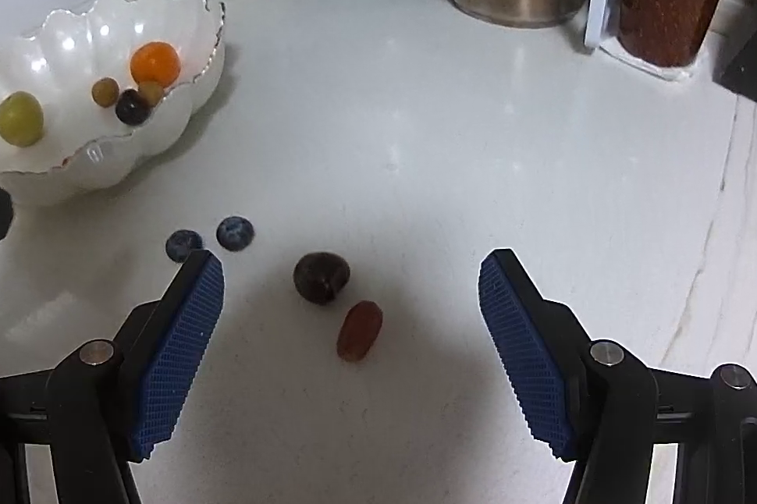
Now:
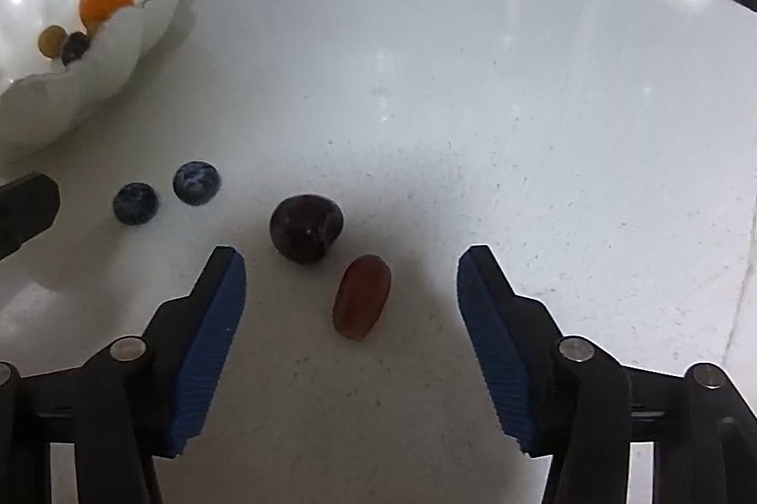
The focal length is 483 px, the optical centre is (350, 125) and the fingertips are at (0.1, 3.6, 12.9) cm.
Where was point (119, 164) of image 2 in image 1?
[169, 212]
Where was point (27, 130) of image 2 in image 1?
[92, 178]
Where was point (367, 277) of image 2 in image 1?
[364, 319]
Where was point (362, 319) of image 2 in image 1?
[357, 352]
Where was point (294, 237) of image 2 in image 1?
[311, 284]
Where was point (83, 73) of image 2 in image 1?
[143, 133]
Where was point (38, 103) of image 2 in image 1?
[105, 158]
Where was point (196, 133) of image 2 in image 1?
[236, 189]
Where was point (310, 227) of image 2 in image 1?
[324, 277]
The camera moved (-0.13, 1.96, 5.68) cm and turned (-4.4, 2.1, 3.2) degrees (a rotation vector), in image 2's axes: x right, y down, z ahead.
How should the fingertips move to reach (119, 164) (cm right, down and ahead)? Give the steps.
In image 1: (169, 212)
Lens distortion: too large to triangulate
Estimated depth ≈ 24.5 cm
Right of the camera ≈ -12.9 cm
Down from the camera ≈ 2.2 cm
Offset = (right, down, depth) − fingertips = (-12.9, 2.2, 24.5) − (0.1, 3.6, 12.9) = (-13.0, -1.4, 11.6) cm
Between the fingers? no
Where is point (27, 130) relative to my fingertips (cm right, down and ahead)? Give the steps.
In image 1: (92, 178)
Lens distortion: too large to triangulate
Estimated depth ≈ 21.4 cm
Right of the camera ≈ -17.1 cm
Down from the camera ≈ 0.3 cm
Offset = (right, down, depth) − fingertips = (-17.1, 0.3, 21.4) − (0.1, 3.6, 12.9) = (-17.2, -3.3, 8.5) cm
Between the fingers? no
